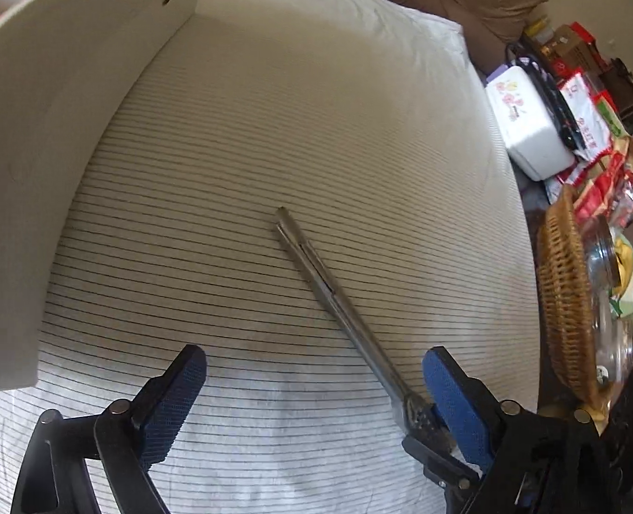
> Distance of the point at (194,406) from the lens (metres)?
approx. 0.114 m
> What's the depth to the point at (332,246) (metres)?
approx. 0.170 m
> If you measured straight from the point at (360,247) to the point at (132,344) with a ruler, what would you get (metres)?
approx. 0.140 m
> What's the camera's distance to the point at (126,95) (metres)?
approx. 0.136 m
